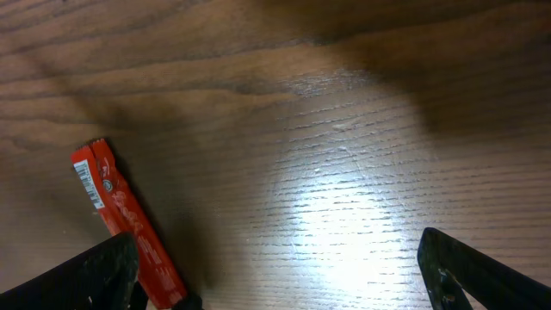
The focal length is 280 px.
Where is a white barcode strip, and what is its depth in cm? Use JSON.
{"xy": [81, 166], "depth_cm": 17.6}
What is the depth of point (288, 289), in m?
0.173
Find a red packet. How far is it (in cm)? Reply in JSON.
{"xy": [106, 185], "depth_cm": 17.5}
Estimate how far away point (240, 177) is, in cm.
15.6
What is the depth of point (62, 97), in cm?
17.3
